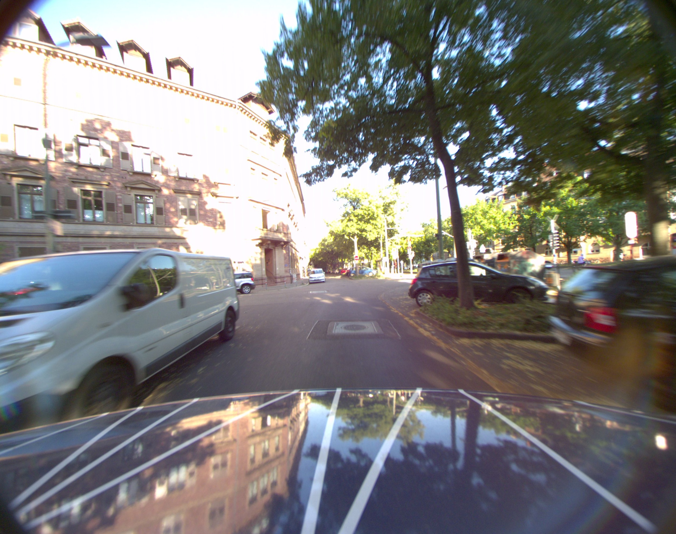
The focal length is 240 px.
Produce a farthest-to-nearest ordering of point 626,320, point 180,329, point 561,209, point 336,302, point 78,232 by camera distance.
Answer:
point 561,209, point 78,232, point 336,302, point 180,329, point 626,320

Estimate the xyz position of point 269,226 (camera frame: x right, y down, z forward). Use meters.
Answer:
(-7.46, -4.59, 25.18)

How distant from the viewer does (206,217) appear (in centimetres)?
2005

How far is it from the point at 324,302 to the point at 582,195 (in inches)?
380

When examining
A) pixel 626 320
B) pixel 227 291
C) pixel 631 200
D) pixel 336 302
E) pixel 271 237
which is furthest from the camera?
pixel 271 237

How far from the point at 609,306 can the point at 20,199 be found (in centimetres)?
2673

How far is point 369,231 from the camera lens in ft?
103

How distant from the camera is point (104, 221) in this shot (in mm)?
16701

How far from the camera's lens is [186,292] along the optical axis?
3.91 meters

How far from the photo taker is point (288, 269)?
1060 inches

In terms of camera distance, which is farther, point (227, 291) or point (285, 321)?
point (285, 321)

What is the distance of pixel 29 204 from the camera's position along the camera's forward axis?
15.5 m

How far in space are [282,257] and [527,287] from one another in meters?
22.5

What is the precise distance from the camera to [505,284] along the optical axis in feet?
22.2

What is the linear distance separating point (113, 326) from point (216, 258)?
1965 centimetres

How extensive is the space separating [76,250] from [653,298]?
25.1m

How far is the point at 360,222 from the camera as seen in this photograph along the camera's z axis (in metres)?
32.1

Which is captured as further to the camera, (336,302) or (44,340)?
(336,302)

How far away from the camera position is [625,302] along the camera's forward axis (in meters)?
2.38

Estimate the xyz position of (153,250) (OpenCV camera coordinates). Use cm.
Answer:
(-1425, -148, 1817)

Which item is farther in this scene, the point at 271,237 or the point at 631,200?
the point at 271,237

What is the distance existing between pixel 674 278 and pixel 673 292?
0.22m

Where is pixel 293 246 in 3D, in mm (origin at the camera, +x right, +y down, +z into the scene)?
(-5883, -3034, 30665)
